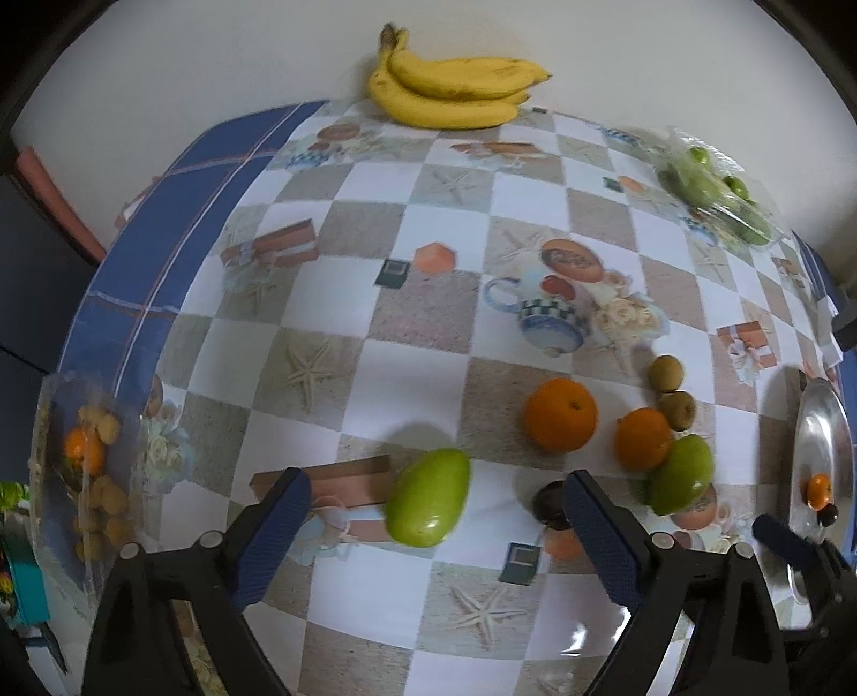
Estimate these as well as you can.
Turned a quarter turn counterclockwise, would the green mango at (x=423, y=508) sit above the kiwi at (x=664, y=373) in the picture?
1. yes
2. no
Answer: 2. no
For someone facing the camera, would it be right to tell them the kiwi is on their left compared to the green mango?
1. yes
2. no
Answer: 1. yes
